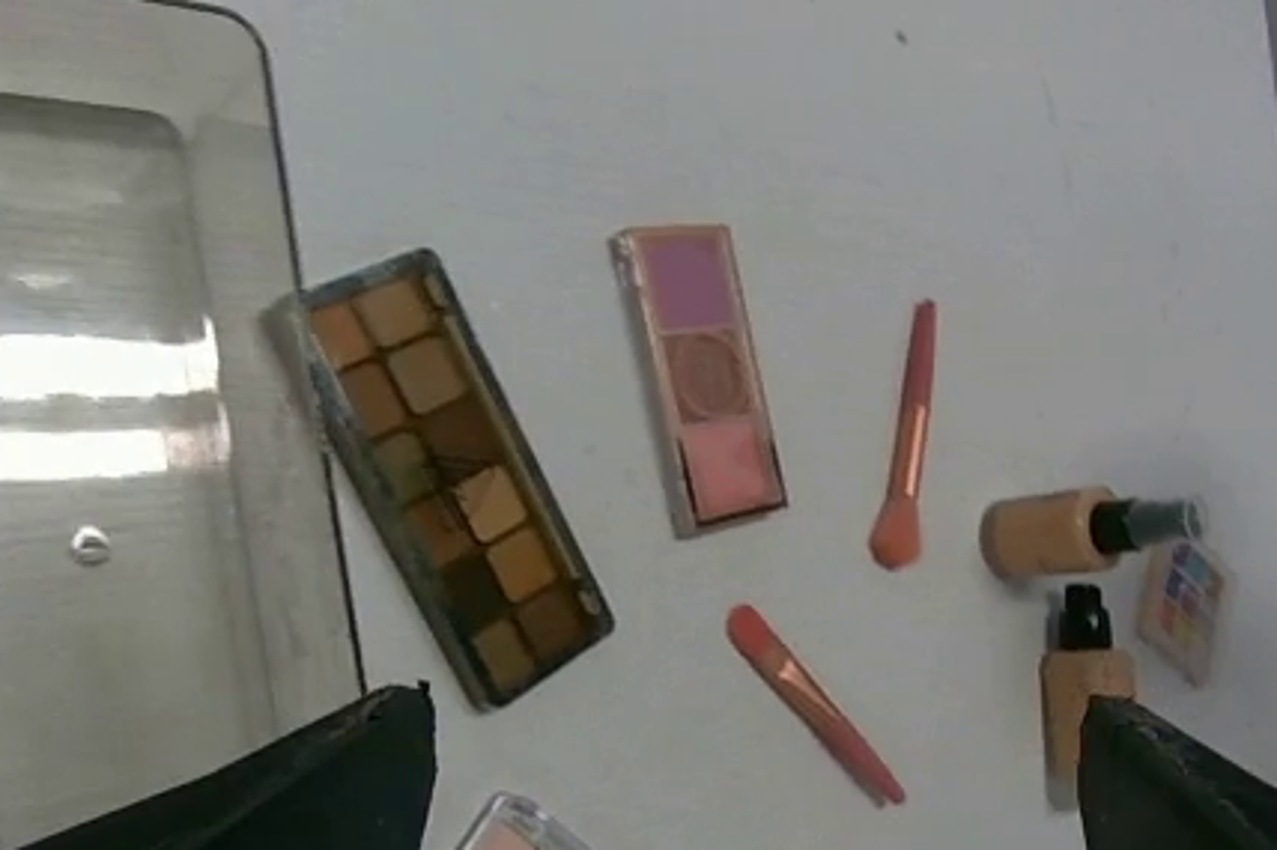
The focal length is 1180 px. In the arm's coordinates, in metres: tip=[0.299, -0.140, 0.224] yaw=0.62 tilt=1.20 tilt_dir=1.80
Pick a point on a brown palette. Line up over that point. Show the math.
Brown palette: at (460, 475)
Spot straight below the gripper: (203, 738)
Error right in the image ≈ 0.064 m
Error up in the image ≈ 0.080 m
Image right, in the arm's axes = (cos(yaw), sin(yaw)) = (cos(0.62), sin(0.62)) = (0.814, 0.581)
Image up, in the arm's axes = (-sin(yaw), cos(yaw)) = (-0.581, 0.814)
Move = error right × image right + error up × image up = 0.064 × (0.814, 0.581) + 0.080 × (-0.581, 0.814) = (0.006, 0.102) m
Target = tip + move = (0.299, -0.140) + (0.006, 0.102) = (0.305, -0.038) m
Distance to move = √(0.006² + 0.102²) = 0.102 m
Lined up already (within 0.02 m)? 0.102 ≥ 0.02, so no
